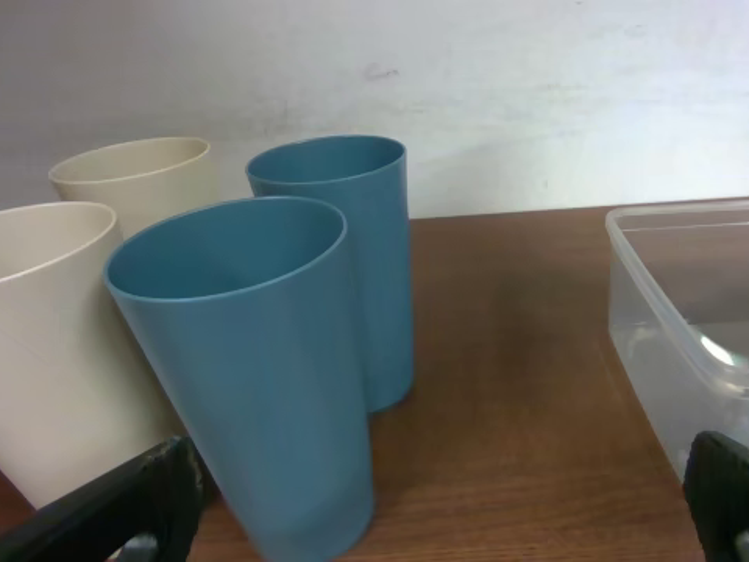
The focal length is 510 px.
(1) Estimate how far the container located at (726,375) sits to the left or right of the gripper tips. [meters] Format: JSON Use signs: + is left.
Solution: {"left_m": -0.122}
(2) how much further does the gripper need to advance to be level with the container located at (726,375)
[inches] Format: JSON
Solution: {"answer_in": 4.3}
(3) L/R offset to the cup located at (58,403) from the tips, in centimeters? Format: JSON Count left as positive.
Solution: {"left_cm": 17.6}
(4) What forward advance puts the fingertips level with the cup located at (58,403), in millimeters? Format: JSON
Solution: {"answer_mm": 108}
